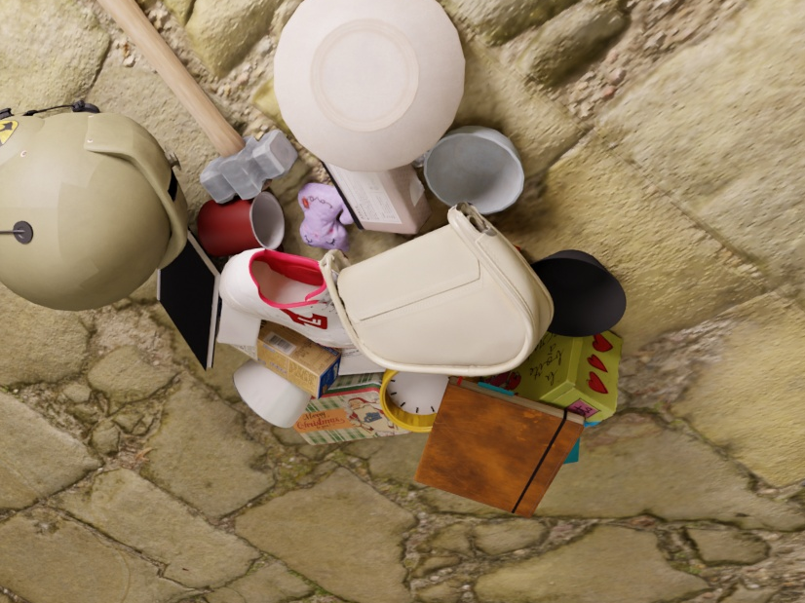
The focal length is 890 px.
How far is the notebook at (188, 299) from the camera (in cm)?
121.5
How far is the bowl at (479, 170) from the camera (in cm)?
94.9
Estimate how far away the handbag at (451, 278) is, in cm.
100.3
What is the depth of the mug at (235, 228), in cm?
112.2
